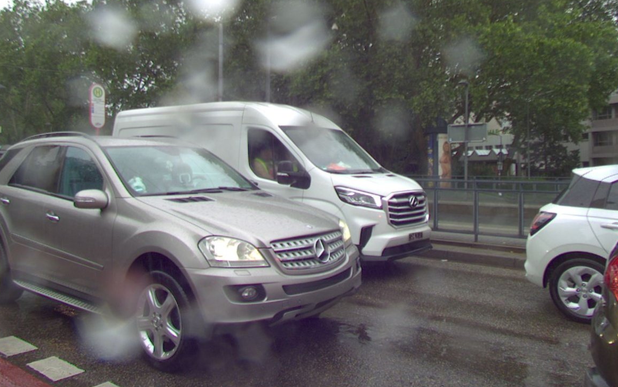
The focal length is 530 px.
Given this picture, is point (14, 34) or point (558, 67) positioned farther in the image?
point (14, 34)

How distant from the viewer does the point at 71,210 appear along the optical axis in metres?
4.38

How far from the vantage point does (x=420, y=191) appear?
281 inches

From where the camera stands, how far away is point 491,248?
8.63m

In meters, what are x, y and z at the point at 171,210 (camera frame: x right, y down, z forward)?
(-1.04, 0.12, 3.97)

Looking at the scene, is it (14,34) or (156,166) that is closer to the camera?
(156,166)

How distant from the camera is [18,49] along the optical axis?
196ft

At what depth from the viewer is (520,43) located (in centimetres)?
2948

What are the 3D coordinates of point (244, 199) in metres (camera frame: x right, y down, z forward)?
(-0.53, 0.04, 4.35)

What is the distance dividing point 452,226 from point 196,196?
25.6ft

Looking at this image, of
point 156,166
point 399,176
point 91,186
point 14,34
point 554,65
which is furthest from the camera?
point 14,34

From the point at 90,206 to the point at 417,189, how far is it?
433 cm

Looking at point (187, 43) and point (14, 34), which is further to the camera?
point (14, 34)

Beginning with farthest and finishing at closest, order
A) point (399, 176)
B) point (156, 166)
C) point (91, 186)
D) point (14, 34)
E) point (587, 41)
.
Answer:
point (14, 34), point (587, 41), point (399, 176), point (156, 166), point (91, 186)

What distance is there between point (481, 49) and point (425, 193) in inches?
1104

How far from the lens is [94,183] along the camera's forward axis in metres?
4.44

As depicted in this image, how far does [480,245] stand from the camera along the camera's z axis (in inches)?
344

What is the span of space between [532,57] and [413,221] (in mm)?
28100

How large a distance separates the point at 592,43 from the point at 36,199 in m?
33.8

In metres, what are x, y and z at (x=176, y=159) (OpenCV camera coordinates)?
(-1.31, -0.33, 5.16)

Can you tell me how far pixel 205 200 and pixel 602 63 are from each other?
1414 inches

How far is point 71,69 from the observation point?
159ft

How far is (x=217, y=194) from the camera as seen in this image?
451 centimetres
